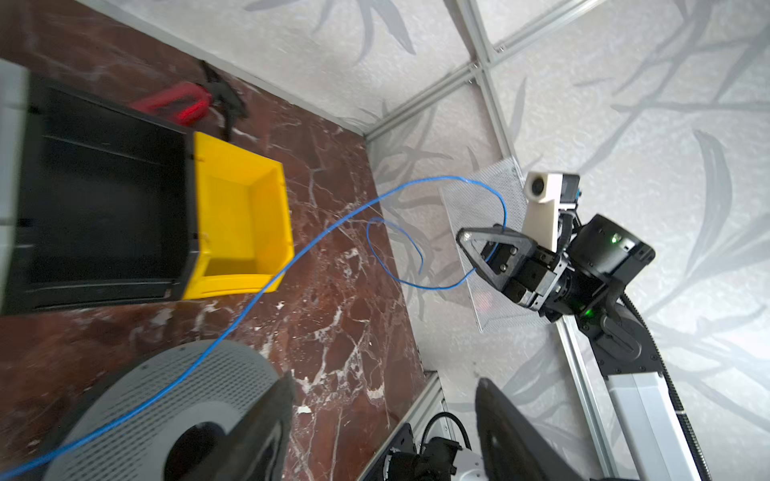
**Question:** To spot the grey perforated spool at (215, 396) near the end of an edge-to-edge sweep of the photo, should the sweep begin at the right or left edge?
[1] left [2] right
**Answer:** [2]

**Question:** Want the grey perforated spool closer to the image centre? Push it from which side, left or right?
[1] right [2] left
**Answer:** [2]

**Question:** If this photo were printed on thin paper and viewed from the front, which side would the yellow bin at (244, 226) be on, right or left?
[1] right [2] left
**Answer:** [2]

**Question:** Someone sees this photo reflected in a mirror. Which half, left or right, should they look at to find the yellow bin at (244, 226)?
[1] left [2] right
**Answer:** [2]

